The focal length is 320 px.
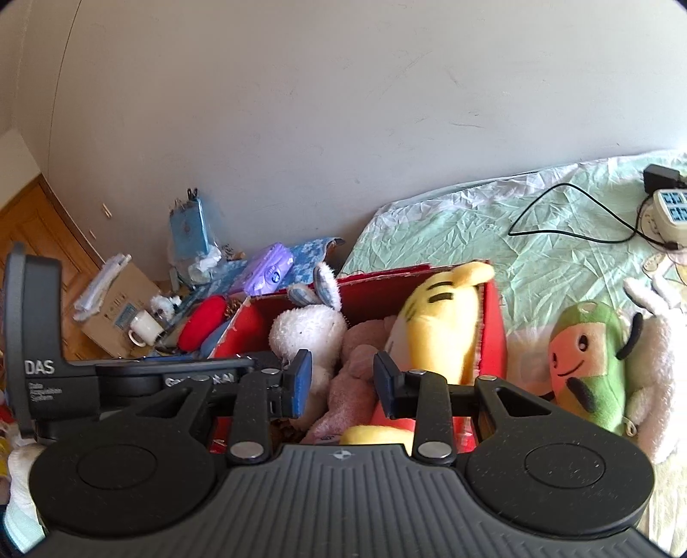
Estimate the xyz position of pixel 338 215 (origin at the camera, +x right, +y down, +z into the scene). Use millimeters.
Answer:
(-16, -166, 821)

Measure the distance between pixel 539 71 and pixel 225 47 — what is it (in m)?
0.678

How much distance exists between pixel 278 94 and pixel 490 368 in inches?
27.50

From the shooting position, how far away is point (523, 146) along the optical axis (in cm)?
50.6

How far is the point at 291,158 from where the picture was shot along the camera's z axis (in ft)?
2.466

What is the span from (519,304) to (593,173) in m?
0.314

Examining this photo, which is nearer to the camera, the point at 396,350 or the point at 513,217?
the point at 396,350

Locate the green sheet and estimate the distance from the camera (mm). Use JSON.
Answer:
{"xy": [451, 232], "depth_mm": 528}

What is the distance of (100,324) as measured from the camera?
3.170 ft

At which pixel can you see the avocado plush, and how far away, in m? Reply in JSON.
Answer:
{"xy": [588, 365], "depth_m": 0.187}

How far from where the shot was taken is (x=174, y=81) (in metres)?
0.691

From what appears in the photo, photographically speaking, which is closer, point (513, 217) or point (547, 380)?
point (547, 380)

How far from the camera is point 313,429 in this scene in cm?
20.8

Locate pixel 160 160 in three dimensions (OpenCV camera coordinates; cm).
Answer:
(-65.1, -42.3, 94.2)

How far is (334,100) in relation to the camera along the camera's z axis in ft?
1.975

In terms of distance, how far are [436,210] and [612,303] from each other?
385 millimetres

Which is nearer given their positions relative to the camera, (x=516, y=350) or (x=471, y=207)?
(x=516, y=350)

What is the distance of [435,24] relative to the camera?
1.358 feet

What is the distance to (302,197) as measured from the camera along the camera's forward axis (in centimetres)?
82.5
